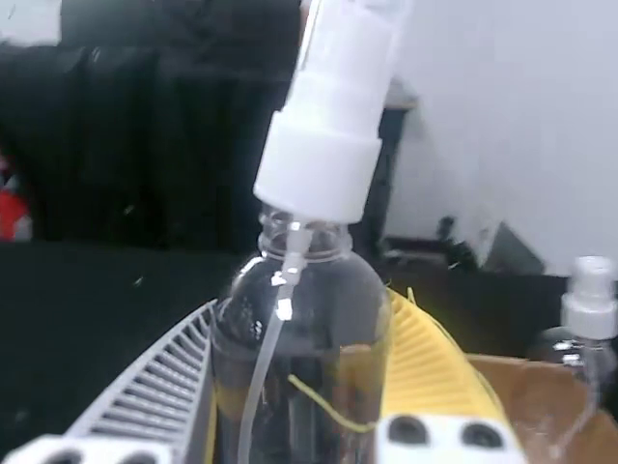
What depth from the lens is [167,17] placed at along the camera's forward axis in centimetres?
55.8

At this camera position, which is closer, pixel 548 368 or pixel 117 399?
pixel 117 399

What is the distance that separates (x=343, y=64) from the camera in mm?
83

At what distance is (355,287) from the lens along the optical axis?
0.320 feet

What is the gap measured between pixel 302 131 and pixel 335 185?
12mm

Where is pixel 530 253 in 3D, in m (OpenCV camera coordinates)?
(0.660, 0.078, 1.253)

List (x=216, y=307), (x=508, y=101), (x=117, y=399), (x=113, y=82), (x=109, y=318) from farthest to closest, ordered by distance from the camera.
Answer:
(x=508, y=101) > (x=113, y=82) > (x=109, y=318) > (x=216, y=307) > (x=117, y=399)

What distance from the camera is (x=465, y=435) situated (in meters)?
0.075

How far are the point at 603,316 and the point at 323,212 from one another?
20.7 centimetres

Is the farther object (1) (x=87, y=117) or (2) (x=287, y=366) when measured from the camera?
(1) (x=87, y=117)

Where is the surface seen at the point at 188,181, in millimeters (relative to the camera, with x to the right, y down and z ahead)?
(-130, -53, 524)

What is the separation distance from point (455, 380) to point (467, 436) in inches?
0.64

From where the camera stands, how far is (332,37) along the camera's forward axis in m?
0.083

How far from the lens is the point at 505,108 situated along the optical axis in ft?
4.435

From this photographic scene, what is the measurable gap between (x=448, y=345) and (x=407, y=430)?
0.093ft

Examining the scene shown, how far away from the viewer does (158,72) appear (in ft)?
1.619

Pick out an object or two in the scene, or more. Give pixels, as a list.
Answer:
- clear bottle (290, 328)

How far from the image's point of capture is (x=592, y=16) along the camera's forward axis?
40.56 inches
